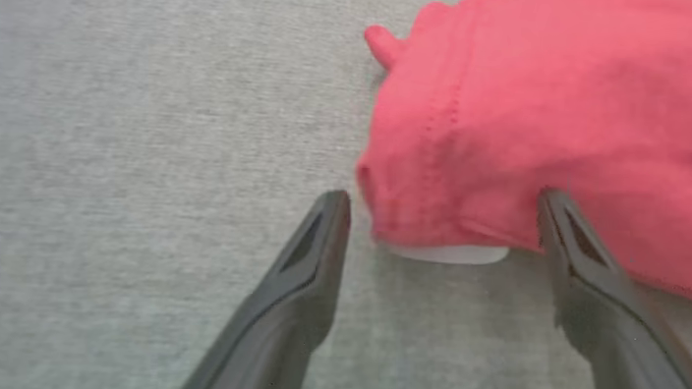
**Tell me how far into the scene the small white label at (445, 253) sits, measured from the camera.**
The small white label at (445, 253) sits about 11.8 centimeters away.

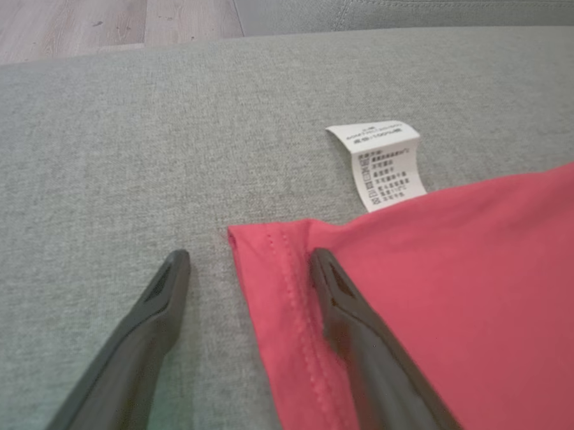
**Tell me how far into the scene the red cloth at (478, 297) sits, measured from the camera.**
The red cloth at (478, 297) sits about 10.2 centimeters away.

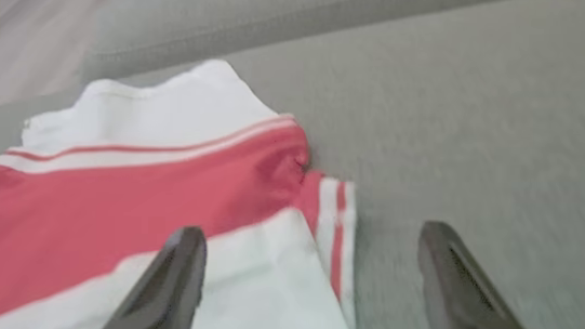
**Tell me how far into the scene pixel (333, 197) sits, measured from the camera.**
Pixel (333, 197) sits about 20.2 centimeters away.

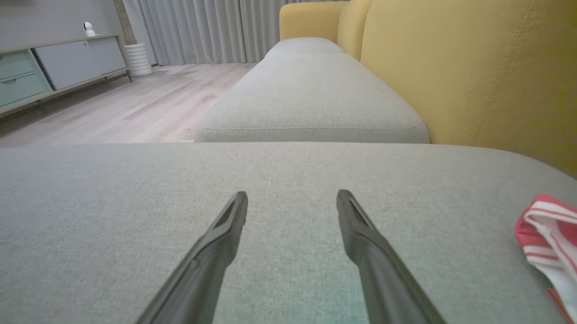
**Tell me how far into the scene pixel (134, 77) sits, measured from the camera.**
Pixel (134, 77) sits about 265.8 centimeters away.

